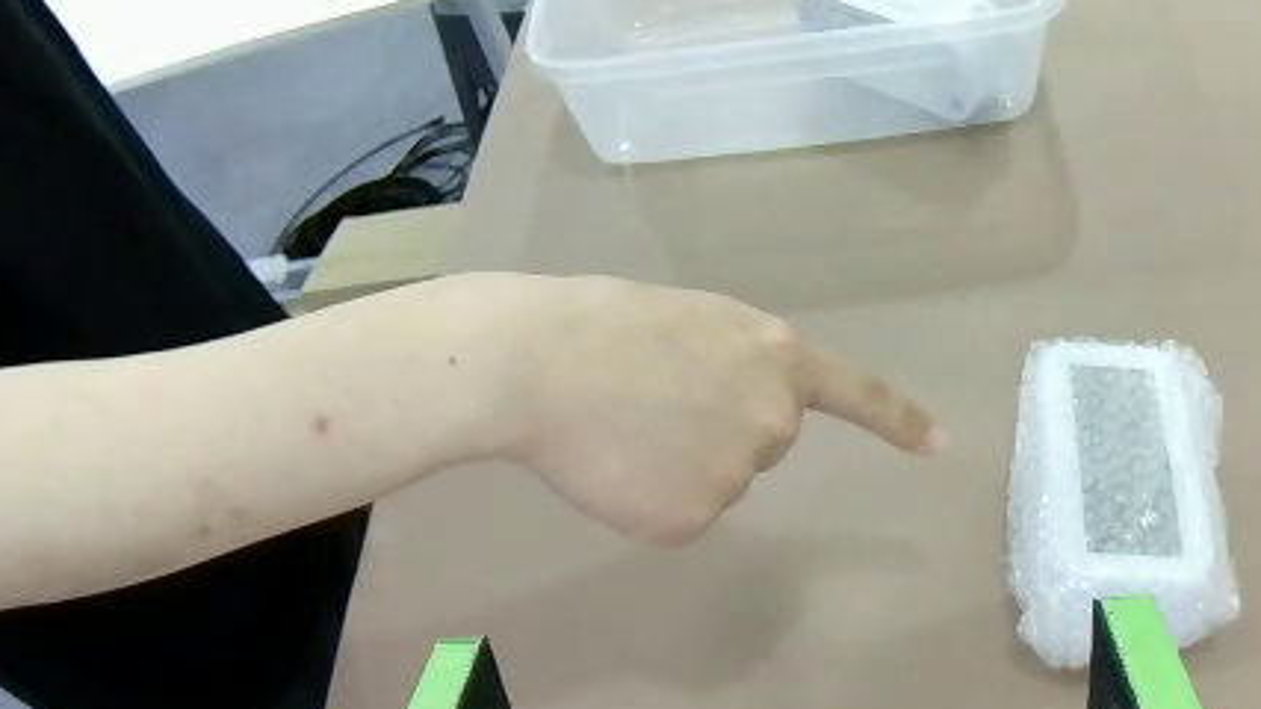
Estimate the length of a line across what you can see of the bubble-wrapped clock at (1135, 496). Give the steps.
Real span ≈ 9.5 cm
Edge pixels: (1006, 509), (1221, 489)
Span in pixels = √((1221 - 1006)² + (509 - 489)²) = 216 px
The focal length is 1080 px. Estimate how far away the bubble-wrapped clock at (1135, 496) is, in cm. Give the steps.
Distance from the camera = focal length · real span / span in pixels = 1080 · 9.5 / 216 = 47.5 cm
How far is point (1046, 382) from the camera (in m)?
0.49
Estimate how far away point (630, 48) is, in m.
0.78
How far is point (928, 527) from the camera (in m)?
0.51
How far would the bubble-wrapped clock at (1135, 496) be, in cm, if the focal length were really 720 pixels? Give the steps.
Distance from the camera = focal length · real span / span in pixels = 720 · 9.5 / 216 = 31.7 cm
